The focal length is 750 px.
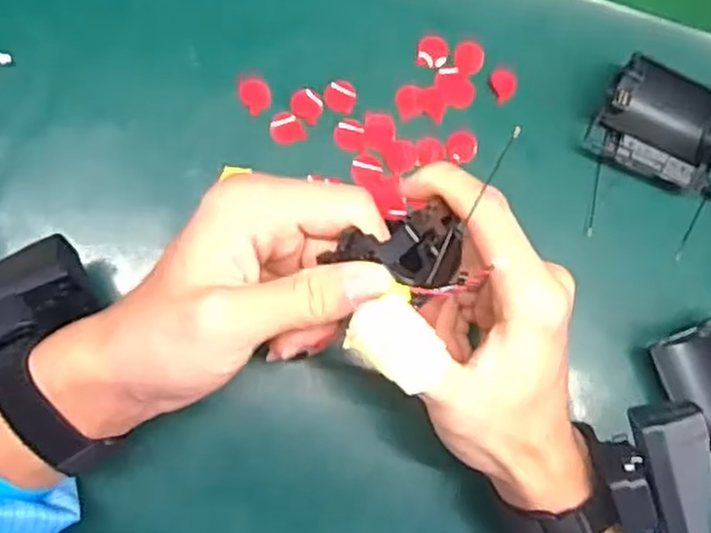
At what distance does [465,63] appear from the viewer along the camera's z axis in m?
0.423

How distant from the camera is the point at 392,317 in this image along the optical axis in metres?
0.277

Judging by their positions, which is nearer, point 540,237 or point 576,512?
point 576,512

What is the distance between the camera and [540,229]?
418mm

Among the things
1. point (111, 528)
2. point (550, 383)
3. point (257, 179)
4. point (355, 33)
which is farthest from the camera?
point (355, 33)

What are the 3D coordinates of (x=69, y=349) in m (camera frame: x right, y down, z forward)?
(-0.111, 0.033, 0.293)

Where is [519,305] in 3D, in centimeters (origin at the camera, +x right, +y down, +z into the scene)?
(6.5, 1.6, 29.9)

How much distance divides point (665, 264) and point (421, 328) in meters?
0.208

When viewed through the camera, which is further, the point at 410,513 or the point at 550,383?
the point at 410,513

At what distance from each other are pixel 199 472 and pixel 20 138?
0.188m

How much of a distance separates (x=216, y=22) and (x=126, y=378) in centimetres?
20.8

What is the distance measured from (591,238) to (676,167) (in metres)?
0.062

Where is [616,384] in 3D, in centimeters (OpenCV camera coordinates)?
(14.7, 6.7, 41.8)

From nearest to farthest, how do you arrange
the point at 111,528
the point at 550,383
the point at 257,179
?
the point at 257,179 → the point at 550,383 → the point at 111,528

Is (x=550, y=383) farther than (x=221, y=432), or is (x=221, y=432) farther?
(x=221, y=432)

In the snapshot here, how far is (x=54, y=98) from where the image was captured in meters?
0.389

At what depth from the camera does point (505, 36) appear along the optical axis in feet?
1.397

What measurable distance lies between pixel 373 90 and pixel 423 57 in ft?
0.112

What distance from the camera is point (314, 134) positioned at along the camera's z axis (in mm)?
407

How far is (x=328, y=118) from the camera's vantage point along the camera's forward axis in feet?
1.339

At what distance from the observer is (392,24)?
0.418m

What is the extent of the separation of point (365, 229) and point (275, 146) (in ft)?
0.429

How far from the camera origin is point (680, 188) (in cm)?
42.7
